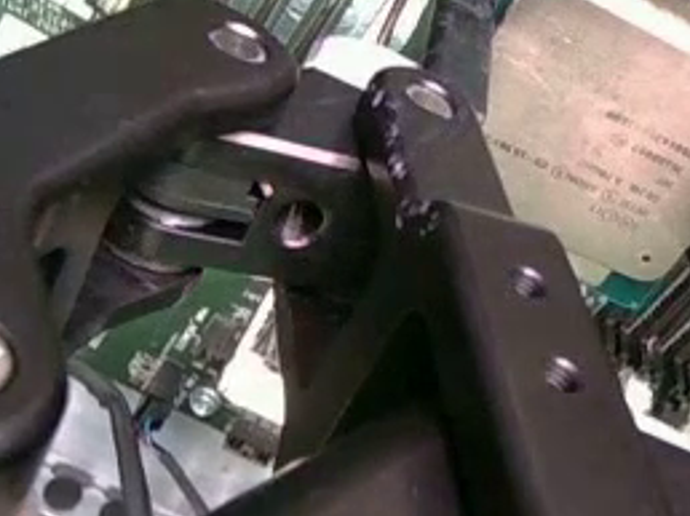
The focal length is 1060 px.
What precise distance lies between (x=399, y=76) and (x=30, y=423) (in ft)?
0.199

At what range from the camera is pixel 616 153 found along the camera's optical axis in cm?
14.3

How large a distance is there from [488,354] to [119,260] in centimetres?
4.3

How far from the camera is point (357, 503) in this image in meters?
0.071

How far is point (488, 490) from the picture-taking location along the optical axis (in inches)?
2.79

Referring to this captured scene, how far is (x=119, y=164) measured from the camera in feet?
0.294

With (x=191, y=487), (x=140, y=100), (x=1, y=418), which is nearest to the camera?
(x=1, y=418)

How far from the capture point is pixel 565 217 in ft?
0.498

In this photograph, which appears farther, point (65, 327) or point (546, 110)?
point (546, 110)

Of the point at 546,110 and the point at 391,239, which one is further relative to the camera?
the point at 546,110

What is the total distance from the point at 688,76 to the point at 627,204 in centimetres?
2.2

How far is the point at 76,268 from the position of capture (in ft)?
0.318

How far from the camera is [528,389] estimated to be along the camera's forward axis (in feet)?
0.245

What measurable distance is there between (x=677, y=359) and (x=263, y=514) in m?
0.197

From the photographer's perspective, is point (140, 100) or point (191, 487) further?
point (191, 487)

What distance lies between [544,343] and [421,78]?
0.144 ft

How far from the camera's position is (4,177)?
0.080 m

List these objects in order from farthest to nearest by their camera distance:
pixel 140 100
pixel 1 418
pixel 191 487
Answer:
pixel 191 487 → pixel 140 100 → pixel 1 418

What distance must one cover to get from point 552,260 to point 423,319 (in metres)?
0.012

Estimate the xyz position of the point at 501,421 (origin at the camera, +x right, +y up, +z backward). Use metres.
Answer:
(0.011, -0.011, -0.072)

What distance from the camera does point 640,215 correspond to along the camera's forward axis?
0.149 metres

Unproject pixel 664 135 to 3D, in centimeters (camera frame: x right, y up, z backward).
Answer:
(4.4, 1.7, -14.0)

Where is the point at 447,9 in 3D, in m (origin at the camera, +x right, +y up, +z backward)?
(0.013, 0.031, -0.131)
